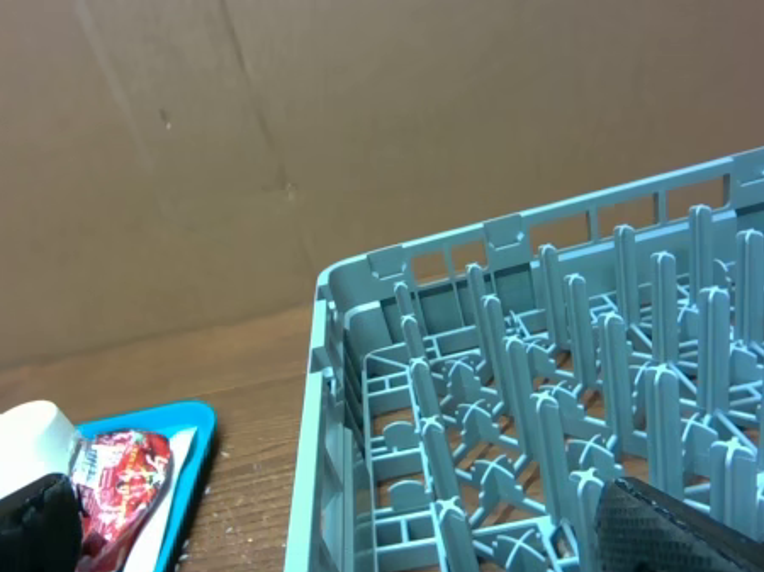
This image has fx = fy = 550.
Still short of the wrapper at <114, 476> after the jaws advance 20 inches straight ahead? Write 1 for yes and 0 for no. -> 0
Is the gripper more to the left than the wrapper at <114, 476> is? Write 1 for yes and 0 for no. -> 0
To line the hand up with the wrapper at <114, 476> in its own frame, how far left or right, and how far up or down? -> left: 6.2 inches / down: 7.8 inches
